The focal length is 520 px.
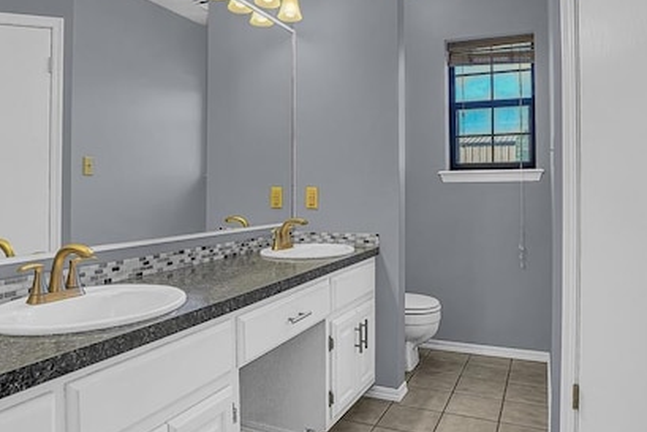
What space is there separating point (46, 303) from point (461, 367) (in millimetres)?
2619

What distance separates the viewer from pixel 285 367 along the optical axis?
232cm

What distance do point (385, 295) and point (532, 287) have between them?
117 centimetres

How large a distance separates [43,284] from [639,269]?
183 cm

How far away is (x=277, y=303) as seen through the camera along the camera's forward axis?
1804 mm

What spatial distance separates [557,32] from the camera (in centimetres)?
199

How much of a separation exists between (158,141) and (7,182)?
0.63 m

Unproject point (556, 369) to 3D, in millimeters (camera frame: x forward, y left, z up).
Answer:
(2101, -933, -612)

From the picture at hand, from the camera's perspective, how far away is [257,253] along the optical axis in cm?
253

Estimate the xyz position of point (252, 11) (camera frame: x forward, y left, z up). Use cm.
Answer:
(258, 36, 103)

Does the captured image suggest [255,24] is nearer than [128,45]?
No

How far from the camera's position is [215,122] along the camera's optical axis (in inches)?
92.8

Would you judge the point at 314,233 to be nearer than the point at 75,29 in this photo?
No

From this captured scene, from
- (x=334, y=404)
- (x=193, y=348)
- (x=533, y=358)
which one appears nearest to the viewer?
(x=193, y=348)

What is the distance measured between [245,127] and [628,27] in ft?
5.56

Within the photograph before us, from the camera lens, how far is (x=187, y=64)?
2118mm

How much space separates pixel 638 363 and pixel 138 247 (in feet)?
5.76

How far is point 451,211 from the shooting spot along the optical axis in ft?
11.8

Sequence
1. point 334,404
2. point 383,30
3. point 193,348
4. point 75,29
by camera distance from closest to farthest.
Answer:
1. point 193,348
2. point 75,29
3. point 334,404
4. point 383,30

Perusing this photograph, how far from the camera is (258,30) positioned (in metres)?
2.66

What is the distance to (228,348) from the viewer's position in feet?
5.03

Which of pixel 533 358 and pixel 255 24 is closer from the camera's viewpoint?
pixel 255 24

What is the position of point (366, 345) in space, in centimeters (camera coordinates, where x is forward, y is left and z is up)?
(266, -22, -65)
